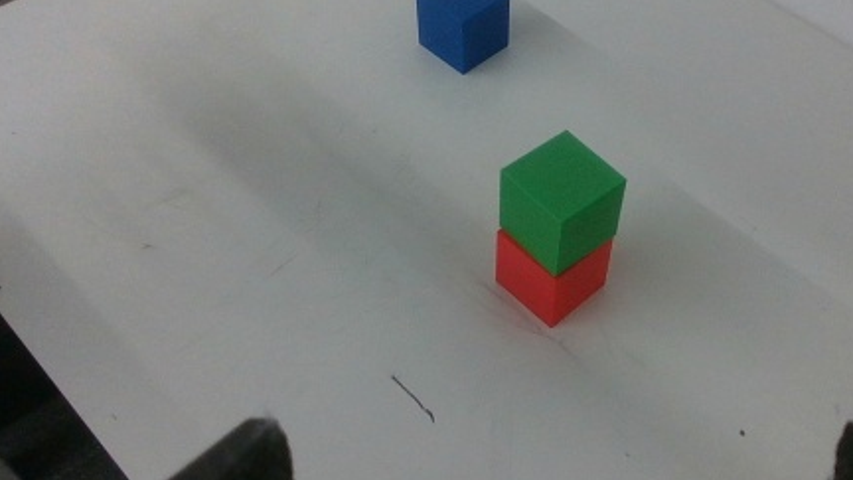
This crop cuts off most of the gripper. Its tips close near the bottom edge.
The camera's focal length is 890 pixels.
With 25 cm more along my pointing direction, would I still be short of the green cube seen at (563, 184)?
Yes.

